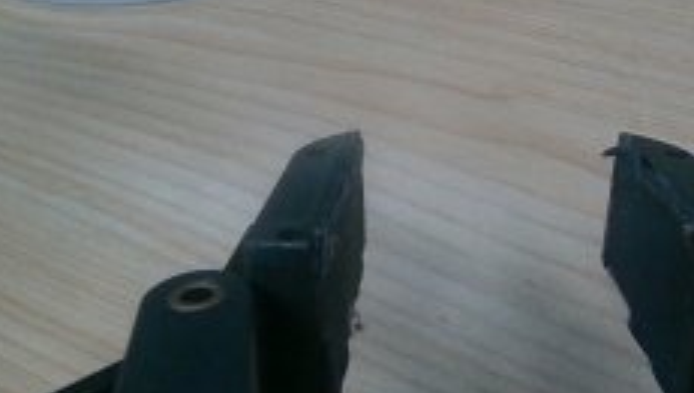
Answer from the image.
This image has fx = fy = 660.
How far into the scene is the surface at (52, 235), counting from the camera?
Answer:
17.8 cm.
Need to know if the surface at (151, 58) is further from the camera than the surface at (91, 319).
Answer:
Yes.
Give me the direct distance from the surface at (494, 229) to the surface at (151, 58).
Answer:
12.6 cm.
How do the surface at (680, 280) and the surface at (539, 157) compare, which is closer to the camera?
Answer:
The surface at (680, 280).
Estimate the distance that separates the surface at (539, 157) and the surface at (485, 274).
Answer:
3.7 cm.
Range to the surface at (494, 229)?
Answer:
15.5 cm.
Could you estimate how far the surface at (485, 274) is from the camera?
Answer:
14.9 cm.
How distant is the surface at (91, 319) from the surface at (52, 235)?
Answer:
3.0 cm.
